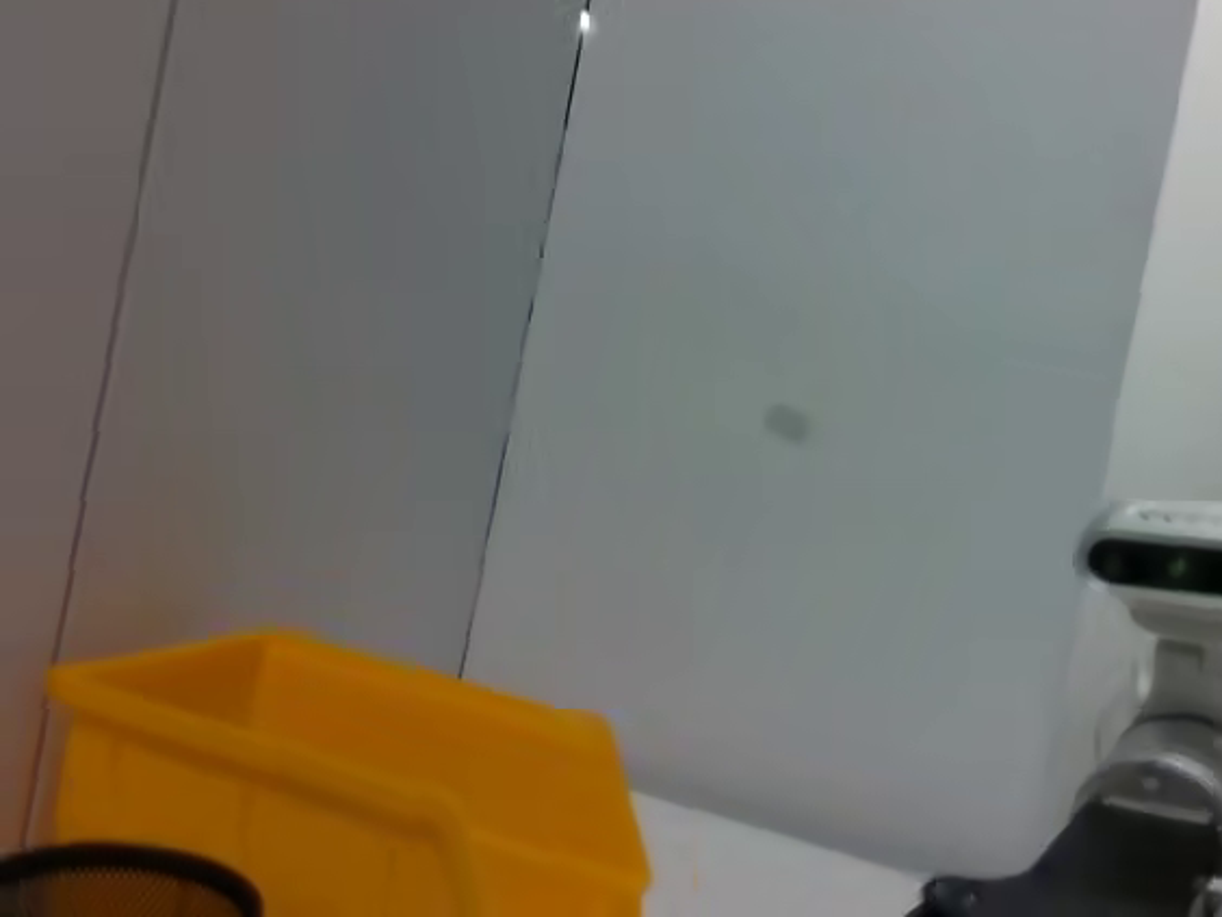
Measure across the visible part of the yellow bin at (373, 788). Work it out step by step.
Actual size: about 22.7 cm
Edge pixels: (63, 775), (622, 775)
Size in the image = 622 - 63 = 559 px
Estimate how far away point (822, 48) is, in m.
0.894
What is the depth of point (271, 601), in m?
0.698
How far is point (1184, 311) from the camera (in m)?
2.384
